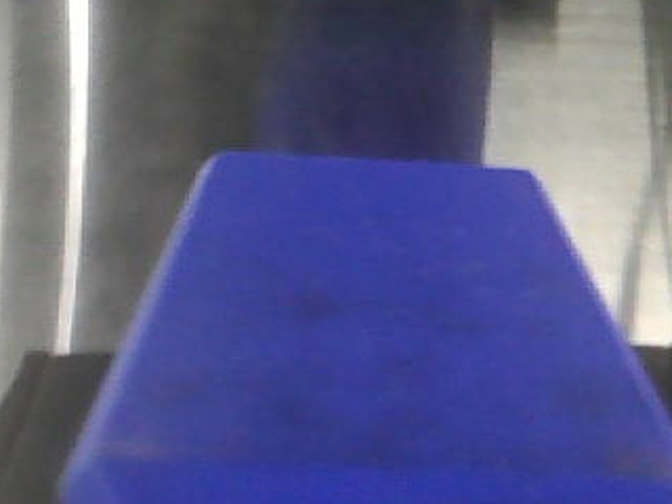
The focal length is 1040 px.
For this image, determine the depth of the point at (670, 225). 172 mm
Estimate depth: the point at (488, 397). 75 mm
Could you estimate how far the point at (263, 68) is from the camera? 165 mm
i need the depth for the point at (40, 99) 170 mm
